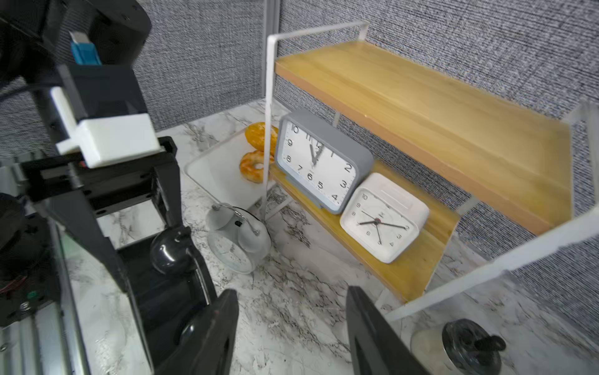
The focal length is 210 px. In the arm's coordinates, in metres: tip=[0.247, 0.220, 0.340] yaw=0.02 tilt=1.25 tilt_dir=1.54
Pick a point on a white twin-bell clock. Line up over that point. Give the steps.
White twin-bell clock: pixel (236, 242)
Spot straight below the gripper: below the image
Gap right in the image ~ -0.063 m
Gap up in the image ~ 0.142 m
Image right, in the arm's axes = (cos(yaw), sin(yaw)) = (cos(0.02), sin(0.02)) = (1.000, 0.020)
Image up, in the arm's axes = (-sin(yaw), cos(yaw)) = (-0.020, 1.000)
Move = gap right * image right + gap up * image up = -0.063 * (1.000, 0.020) + 0.142 * (-0.020, 1.000) = (-0.066, 0.141) m
Goal = tip + move = (0.247, 0.220) + (-0.066, 0.141) = (0.181, 0.361) m
Length of the move = sqrt((-0.066)**2 + 0.141**2) = 0.156 m
Lined up before the move (within 0.02 m)? 0.156 >= 0.02, so no
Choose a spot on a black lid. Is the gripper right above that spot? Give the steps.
Black lid: pixel (469, 344)
Spot straight below the gripper: below the image
Gap right in the image ~ 0.276 m
Gap up in the image ~ 0.026 m
Image right, in the arm's axes = (cos(yaw), sin(yaw)) = (cos(0.02), sin(0.02)) = (1.000, 0.020)
Image up, in the arm's axes = (-sin(yaw), cos(yaw)) = (-0.020, 1.000)
Move = gap right * image right + gap up * image up = 0.276 * (1.000, 0.020) + 0.026 * (-0.020, 1.000) = (0.275, 0.032) m
Goal = tip + move = (0.247, 0.220) + (0.275, 0.032) = (0.522, 0.252) m
Length of the move = sqrt(0.275**2 + 0.032**2) = 0.277 m
Lined up (within 0.02 m)? 0.277 >= 0.02, so no
